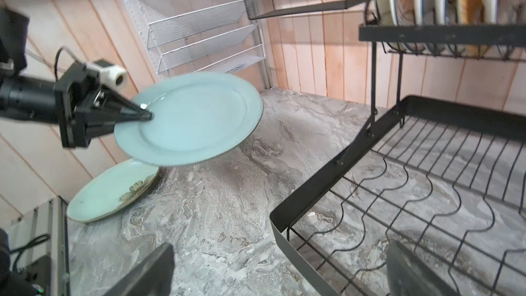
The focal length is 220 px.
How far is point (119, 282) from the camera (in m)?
0.070
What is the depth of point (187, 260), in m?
0.347
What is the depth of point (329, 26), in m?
0.640
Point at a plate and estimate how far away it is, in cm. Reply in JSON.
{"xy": [206, 108], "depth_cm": 36.1}
